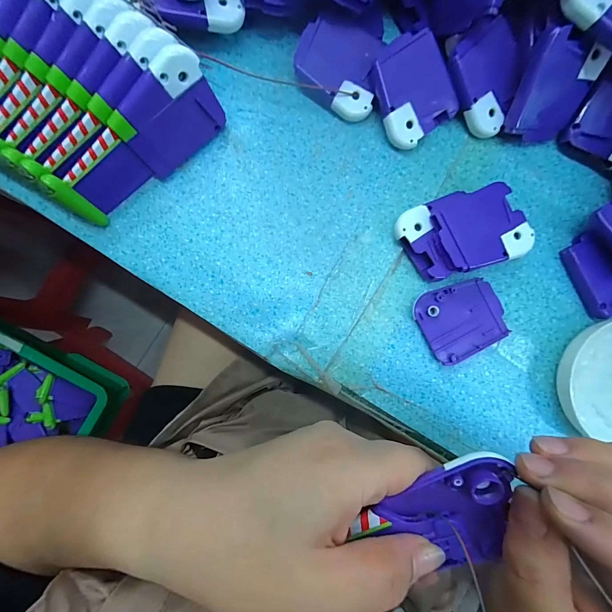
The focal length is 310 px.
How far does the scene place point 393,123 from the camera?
0.217 m

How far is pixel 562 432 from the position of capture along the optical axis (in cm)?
22.4

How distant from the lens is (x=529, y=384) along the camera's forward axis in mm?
228

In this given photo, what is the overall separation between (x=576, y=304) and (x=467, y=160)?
5.22 inches

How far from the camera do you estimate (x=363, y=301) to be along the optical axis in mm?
226

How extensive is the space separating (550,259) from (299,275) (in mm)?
185

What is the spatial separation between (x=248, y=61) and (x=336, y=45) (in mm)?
64

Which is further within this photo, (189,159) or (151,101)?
(189,159)

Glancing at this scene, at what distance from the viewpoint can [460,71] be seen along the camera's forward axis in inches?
8.23

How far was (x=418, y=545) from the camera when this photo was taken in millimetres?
130

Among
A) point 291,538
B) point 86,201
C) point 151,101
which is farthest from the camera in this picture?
point 86,201

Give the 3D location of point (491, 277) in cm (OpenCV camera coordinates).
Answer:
(13.6, -2.1, 22.9)

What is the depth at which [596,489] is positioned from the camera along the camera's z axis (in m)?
0.111

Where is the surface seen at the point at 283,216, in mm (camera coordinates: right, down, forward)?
(-17, -65, 227)

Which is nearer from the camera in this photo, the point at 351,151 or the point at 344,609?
the point at 344,609

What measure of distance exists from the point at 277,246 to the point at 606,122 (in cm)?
24.3

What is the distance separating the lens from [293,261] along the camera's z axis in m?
0.227

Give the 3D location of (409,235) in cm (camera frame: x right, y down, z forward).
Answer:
(7.1, -4.8, 21.3)

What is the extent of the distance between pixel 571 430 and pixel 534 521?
151mm

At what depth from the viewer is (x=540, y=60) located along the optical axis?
7.61 inches

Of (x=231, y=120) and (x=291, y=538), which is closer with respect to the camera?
(x=291, y=538)

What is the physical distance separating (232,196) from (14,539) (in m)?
0.229

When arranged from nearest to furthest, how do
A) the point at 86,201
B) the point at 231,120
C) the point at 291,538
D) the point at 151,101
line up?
the point at 291,538
the point at 151,101
the point at 86,201
the point at 231,120
